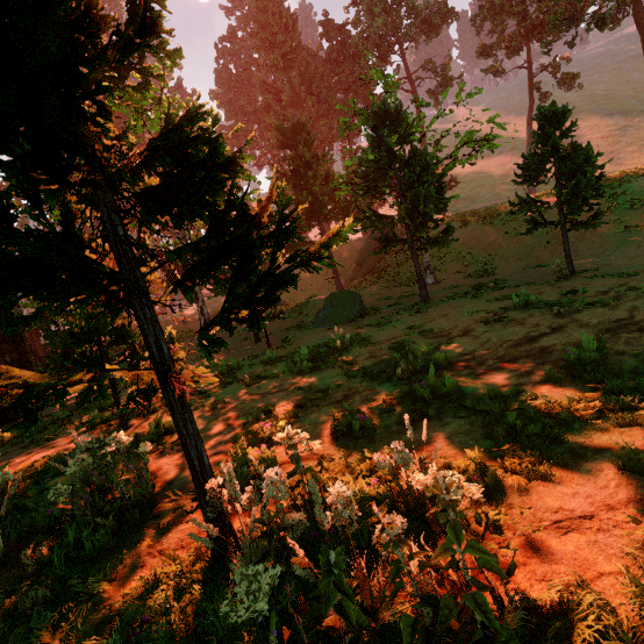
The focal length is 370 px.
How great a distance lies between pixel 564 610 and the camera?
2.30 metres

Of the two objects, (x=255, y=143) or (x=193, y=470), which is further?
(x=255, y=143)

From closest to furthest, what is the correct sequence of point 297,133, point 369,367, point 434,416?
point 434,416, point 369,367, point 297,133

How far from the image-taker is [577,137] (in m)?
49.7

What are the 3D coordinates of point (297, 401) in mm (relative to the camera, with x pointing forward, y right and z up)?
(7872, -544, -1697)

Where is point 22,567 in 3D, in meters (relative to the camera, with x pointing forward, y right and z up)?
(4.10, -3.39, -2.78)

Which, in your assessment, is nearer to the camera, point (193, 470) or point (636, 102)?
point (193, 470)

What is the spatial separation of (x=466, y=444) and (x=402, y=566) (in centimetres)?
273

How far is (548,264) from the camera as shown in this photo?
18.9 m

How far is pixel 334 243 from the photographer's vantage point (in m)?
3.22

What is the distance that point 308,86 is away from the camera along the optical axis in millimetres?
41865

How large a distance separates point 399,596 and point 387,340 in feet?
29.4

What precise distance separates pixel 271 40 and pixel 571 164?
41.3m

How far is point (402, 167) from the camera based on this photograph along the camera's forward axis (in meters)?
16.4

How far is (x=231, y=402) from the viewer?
8890 mm

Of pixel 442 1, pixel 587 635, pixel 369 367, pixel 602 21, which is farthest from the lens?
pixel 442 1

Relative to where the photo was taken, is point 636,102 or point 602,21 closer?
point 602,21

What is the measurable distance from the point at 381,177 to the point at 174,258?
14527 mm

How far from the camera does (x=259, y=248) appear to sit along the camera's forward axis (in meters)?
2.90

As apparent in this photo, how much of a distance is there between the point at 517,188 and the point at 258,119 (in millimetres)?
31954

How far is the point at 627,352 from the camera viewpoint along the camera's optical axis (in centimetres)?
588

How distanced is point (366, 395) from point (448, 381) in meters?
1.73

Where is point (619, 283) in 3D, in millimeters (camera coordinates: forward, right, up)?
(10908, 8499, 1105)
